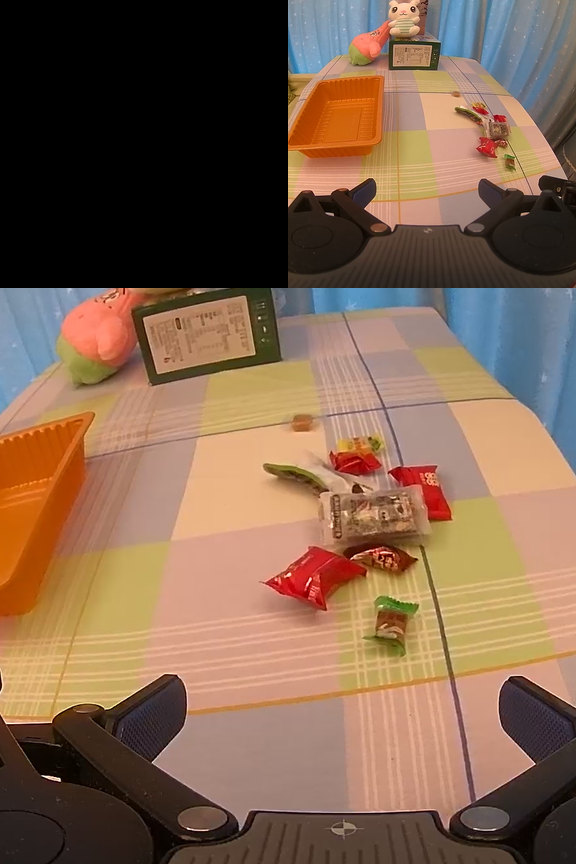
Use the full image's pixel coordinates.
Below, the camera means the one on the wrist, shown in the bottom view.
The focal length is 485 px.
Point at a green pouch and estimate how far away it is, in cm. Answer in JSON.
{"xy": [297, 476], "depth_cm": 44.6}
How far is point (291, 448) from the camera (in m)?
0.508
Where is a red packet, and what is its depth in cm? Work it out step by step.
Location: (314, 576)
Edges: (298, 558), (331, 594)
Size in pixels = √((331 − 298)² + (594 − 558)²) = 49 px
Real size ≈ 3.6 cm
Distance = focal length × real size ÷ size in pixels = 485 × 3.6 ÷ 49 = 35.6 cm
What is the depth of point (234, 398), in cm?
59.7
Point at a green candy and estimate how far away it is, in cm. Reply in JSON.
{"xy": [390, 624], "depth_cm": 32.8}
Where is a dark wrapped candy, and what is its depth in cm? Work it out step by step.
Location: (381, 557)
Edges: (348, 549), (413, 563)
Size in pixels = √((413 − 348)² + (563 − 549)²) = 66 px
Real size ≈ 5.3 cm
Distance = focal length × real size ÷ size in pixels = 485 × 5.3 ÷ 66 = 38.9 cm
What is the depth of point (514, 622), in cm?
33.6
